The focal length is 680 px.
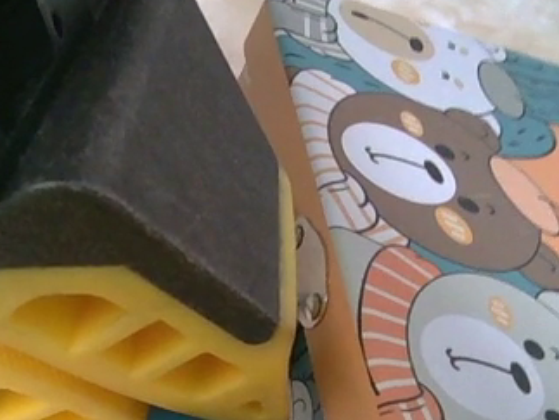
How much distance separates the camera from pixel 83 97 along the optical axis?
0.214 ft

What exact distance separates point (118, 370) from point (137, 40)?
0.039 metres

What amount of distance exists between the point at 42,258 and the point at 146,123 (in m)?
0.017

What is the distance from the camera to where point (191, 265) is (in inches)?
2.55

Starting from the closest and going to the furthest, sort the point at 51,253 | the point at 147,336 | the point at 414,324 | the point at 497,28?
the point at 51,253 < the point at 147,336 < the point at 414,324 < the point at 497,28

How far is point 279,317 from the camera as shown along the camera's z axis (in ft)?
0.260

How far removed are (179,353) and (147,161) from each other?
0.026 meters

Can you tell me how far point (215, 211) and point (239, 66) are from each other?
25.2 centimetres

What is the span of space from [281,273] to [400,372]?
0.040 meters

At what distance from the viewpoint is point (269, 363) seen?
0.278 feet

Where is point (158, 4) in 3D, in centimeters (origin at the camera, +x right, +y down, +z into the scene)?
(-1.5, -2.6, 8.8)

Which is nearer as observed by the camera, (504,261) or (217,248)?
(217,248)

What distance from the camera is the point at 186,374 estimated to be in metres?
0.087

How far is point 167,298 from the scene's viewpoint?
0.068m

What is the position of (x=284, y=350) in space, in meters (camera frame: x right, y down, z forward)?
(0.001, 0.017, 0.083)

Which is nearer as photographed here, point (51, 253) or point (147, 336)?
point (51, 253)

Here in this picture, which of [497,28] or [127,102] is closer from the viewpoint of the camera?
[127,102]

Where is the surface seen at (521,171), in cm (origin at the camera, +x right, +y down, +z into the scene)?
(5.5, -0.8, 16.7)

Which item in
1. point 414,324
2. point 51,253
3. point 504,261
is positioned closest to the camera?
point 51,253

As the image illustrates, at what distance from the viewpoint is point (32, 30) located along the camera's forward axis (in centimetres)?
7.0

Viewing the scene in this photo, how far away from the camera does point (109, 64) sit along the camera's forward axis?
72 mm

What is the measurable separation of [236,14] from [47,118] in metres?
0.297

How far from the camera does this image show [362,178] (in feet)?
0.468
